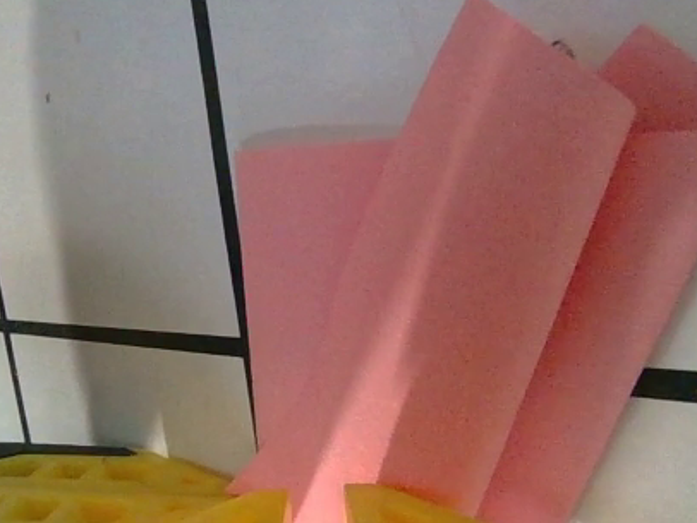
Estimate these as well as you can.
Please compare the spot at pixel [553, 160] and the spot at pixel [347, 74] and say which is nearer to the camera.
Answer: the spot at pixel [553, 160]
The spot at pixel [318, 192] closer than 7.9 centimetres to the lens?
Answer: no
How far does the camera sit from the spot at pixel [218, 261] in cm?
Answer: 12.9 centimetres
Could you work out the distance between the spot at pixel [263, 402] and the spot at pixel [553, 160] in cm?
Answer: 7.2 centimetres
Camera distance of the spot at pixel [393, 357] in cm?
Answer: 9.8 centimetres
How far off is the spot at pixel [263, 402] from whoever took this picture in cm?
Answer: 12.8 centimetres
